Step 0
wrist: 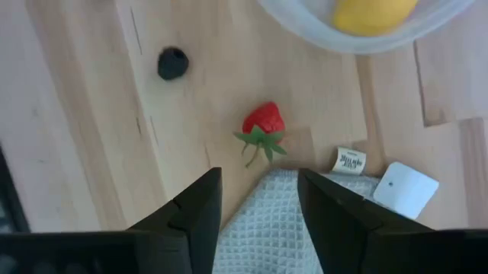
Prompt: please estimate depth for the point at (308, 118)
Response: roughly 20.3 cm

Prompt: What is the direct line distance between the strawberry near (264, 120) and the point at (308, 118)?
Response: roughly 3.7 cm

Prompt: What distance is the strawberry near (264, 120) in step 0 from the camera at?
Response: roughly 19.6 cm

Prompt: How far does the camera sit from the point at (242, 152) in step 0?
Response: roughly 21.3 cm

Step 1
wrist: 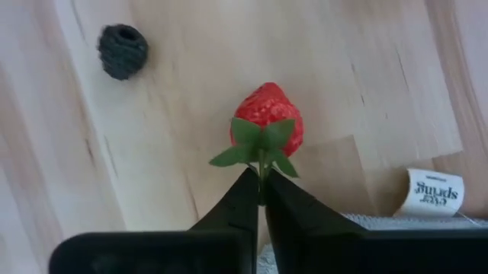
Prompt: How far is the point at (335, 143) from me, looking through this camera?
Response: roughly 12.2 cm

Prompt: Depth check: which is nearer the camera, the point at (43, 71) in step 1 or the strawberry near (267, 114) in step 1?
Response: the strawberry near (267, 114) in step 1

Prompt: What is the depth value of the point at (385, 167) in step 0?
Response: roughly 20.4 cm

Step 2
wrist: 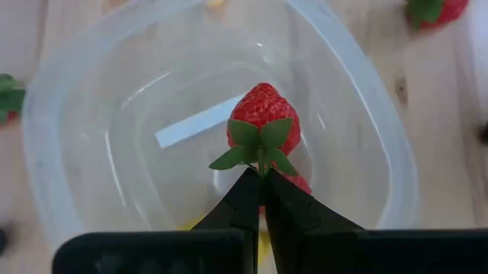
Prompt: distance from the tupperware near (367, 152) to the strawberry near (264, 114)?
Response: roughly 8.8 cm

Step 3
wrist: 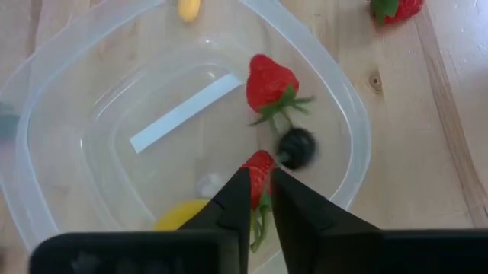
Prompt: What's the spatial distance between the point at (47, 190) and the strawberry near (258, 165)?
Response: roughly 15.4 cm

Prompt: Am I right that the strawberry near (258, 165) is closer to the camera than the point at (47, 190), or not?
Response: yes

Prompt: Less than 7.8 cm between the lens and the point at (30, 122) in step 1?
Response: no

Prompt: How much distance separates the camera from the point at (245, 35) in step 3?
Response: roughly 18.4 cm

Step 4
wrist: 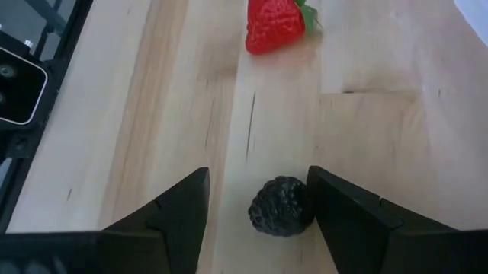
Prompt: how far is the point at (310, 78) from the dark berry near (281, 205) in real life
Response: roughly 6.8 cm

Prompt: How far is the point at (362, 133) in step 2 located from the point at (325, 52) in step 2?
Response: roughly 6.1 cm

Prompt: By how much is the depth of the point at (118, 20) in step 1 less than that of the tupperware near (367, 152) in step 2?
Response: 2.2 cm

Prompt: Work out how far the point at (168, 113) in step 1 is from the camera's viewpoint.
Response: roughly 13.7 cm

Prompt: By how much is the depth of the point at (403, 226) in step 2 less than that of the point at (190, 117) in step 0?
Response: 6.6 cm

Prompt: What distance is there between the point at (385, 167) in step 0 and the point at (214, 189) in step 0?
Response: roughly 17.5 cm

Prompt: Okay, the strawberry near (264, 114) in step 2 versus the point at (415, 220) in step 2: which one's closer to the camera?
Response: the strawberry near (264, 114) in step 2

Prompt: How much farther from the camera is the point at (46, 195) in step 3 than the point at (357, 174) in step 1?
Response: 5.0 cm

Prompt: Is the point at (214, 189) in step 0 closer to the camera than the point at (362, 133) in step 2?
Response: yes

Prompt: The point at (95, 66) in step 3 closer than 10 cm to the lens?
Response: no

